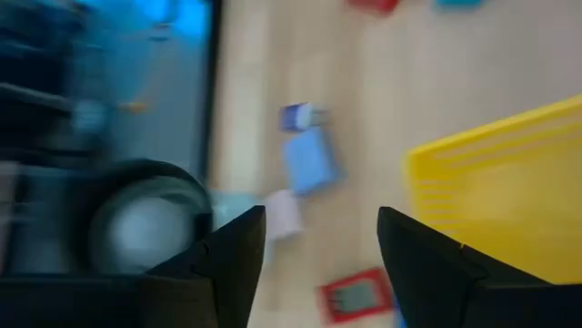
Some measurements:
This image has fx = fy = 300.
To put the yellow tray seen at <496, 176> dead centre, is aiming the camera a bit more to the right the correct fix?
Answer:
Yes.
Which way should I slide the picture under the crop box to centre the yellow tray seen at <496, 176>, right or left?
Answer:
Left.
